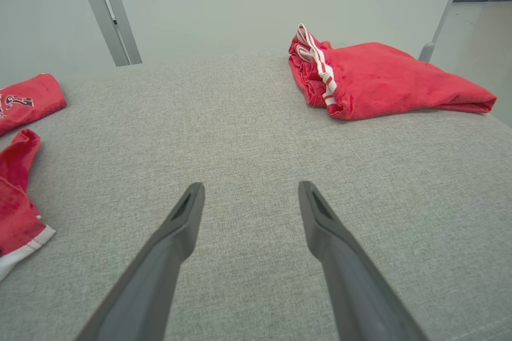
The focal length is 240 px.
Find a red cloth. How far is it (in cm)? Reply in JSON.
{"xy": [363, 80], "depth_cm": 24.8}
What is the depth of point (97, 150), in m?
0.221
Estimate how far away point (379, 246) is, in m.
0.156
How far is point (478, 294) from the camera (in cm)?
13.4
